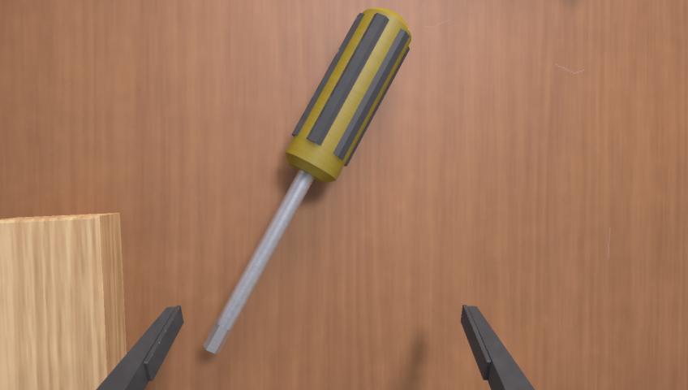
Operator: how far is the block at (x=61, y=301) off the gripper line vertically in the hand cam
Roughly is fine.
Robot: 16 mm up.
Operator: how far is the screwdriver at (x=327, y=136) off the gripper line vertically in the hand cam
Roughly is fine.
Robot: 61 mm up.
Operator: how far is the spot at pixel (x=402, y=137) off the gripper line vertically in the hand cam
Roughly is fine.
Robot: 54 mm up.
Operator: how far is the spot at pixel (x=460, y=1) off the gripper line vertically in the hand cam
Roughly is fine.
Robot: 107 mm up.
